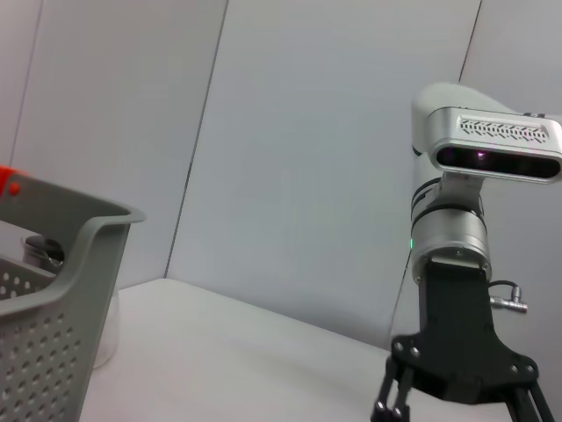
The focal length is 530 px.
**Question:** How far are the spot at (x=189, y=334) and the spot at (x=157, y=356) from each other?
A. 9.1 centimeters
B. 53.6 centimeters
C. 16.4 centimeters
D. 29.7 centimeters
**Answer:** A.

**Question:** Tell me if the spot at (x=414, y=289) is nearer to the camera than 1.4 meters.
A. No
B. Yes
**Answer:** B.

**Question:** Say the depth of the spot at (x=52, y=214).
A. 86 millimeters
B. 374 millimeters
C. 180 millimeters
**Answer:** B.

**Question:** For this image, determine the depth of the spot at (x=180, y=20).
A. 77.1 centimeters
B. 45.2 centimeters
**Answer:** A.

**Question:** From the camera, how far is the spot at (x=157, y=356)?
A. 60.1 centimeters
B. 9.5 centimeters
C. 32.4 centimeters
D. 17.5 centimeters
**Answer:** A.

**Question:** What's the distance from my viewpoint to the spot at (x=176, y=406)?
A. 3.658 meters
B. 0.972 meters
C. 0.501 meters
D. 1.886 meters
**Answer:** C.

